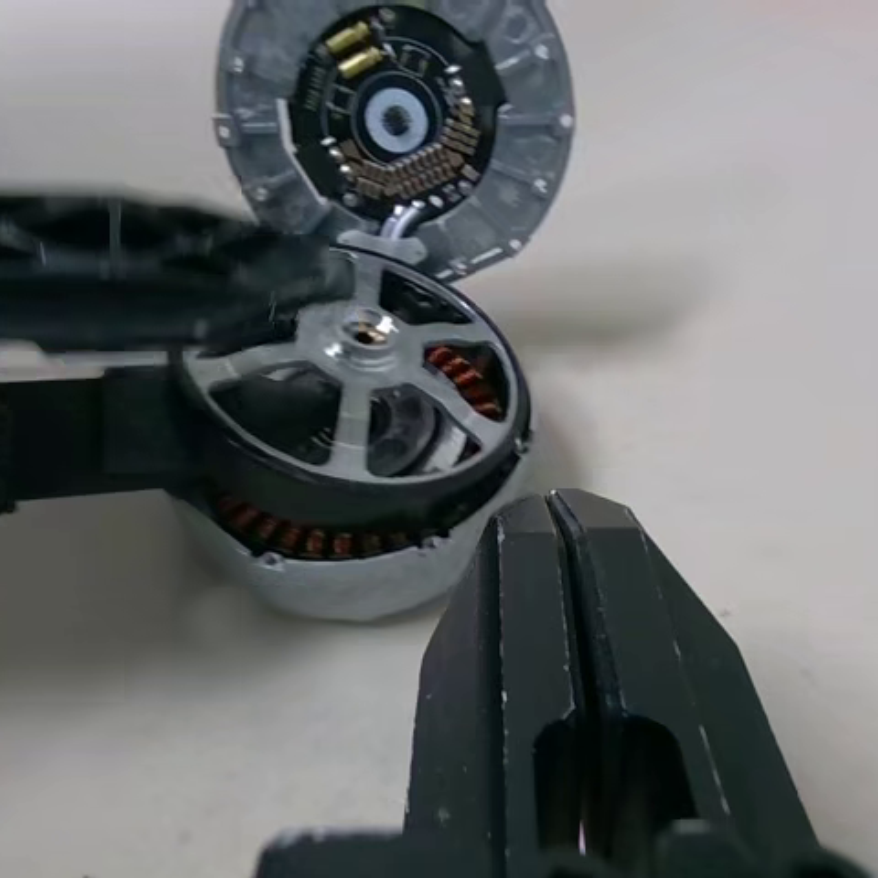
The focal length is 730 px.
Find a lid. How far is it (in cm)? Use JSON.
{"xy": [392, 119], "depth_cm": 18.4}
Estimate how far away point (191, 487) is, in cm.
15.0
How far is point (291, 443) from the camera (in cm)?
14.7
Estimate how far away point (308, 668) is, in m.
0.163
